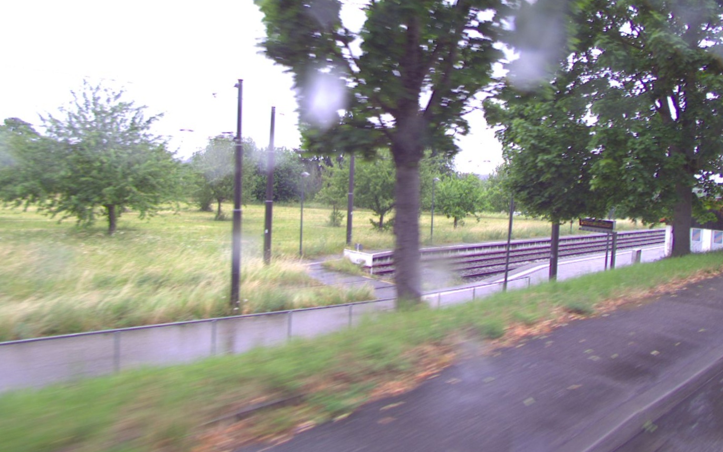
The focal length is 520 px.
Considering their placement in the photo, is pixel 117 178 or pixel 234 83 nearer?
pixel 234 83

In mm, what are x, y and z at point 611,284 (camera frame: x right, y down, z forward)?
(3300, 735, 6900)

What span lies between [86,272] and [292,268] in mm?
7763

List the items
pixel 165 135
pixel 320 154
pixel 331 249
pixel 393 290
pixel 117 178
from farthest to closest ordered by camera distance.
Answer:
pixel 331 249
pixel 165 135
pixel 117 178
pixel 393 290
pixel 320 154

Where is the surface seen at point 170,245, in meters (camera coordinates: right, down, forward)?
(-9.00, 0.87, 24.97)

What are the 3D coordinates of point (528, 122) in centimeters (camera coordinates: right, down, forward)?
(420, -251, 1298)

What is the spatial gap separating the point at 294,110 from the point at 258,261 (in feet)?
57.9

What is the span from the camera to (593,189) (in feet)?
44.6

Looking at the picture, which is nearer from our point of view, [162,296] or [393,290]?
[162,296]

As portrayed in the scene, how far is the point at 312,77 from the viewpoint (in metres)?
6.28

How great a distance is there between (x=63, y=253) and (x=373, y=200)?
843 inches

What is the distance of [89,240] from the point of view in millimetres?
22931

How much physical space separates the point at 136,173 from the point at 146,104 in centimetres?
396

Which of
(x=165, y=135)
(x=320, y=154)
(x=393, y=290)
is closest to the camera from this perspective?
(x=320, y=154)

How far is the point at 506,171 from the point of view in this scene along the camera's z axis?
51.4 feet

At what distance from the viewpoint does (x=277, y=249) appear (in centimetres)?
2863

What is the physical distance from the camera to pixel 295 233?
39.8 meters

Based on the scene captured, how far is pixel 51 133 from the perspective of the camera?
1048 inches

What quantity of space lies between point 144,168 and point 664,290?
22.8 m

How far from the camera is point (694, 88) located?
1072 cm

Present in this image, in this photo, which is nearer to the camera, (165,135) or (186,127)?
(186,127)

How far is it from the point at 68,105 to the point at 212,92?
13.8 m

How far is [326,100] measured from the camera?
21.3 feet
